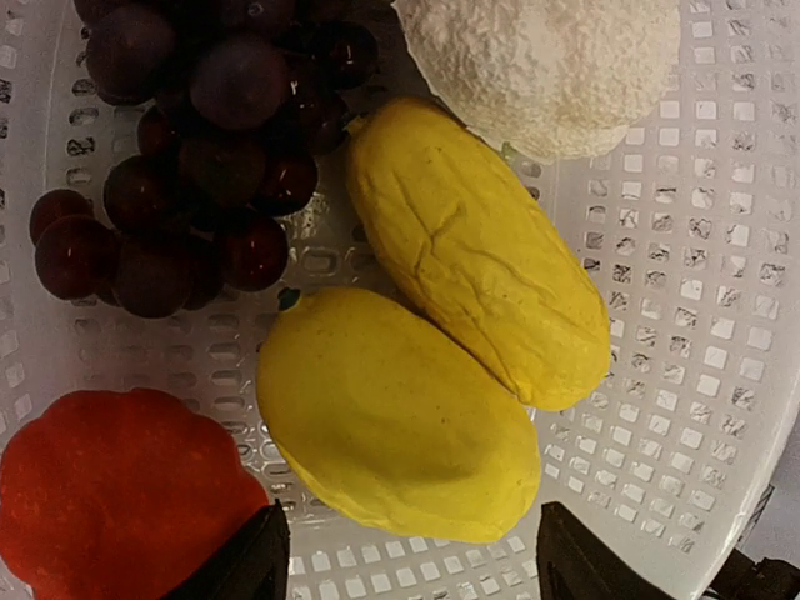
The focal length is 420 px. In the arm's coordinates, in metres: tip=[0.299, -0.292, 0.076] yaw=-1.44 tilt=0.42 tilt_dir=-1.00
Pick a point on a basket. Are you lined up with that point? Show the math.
Basket: at (679, 221)
Where the gripper would land: (399, 506)
Error right in the image ~ 0.105 m
Error up in the image ~ 0.071 m
Image right, in the arm's axes = (cos(yaw), sin(yaw)) = (cos(-1.44), sin(-1.44)) = (0.130, -0.991)
Image up, in the arm's axes = (-sin(yaw), cos(yaw)) = (0.991, 0.130)
Move = error right * image right + error up * image up = 0.105 * (0.130, -0.991) + 0.071 * (0.991, 0.130) = (0.084, -0.095) m
Target = tip + move = (0.299, -0.292) + (0.084, -0.095) = (0.383, -0.387) m
Distance to move = sqrt(0.084**2 + (-0.095)**2) = 0.127 m
Lined up (within 0.02 m)? 0.127 >= 0.02, so no
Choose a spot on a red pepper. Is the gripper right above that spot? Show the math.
Red pepper: at (126, 488)
Where the gripper would land: (399, 506)
Error right in the image ~ -0.064 m
Error up in the image ~ 0.019 m
Image right, in the arm's axes = (cos(yaw), sin(yaw)) = (cos(-1.44), sin(-1.44)) = (0.130, -0.991)
Image up, in the arm's axes = (-sin(yaw), cos(yaw)) = (0.991, 0.130)
Move = error right * image right + error up * image up = -0.064 * (0.130, -0.991) + 0.019 * (0.991, 0.130) = (0.011, 0.066) m
Target = tip + move = (0.299, -0.292) + (0.011, 0.066) = (0.310, -0.226) m
Distance to move = sqrt(0.011**2 + 0.066**2) = 0.067 m
Lined up (within 0.02 m)? 0.067 >= 0.02, so no
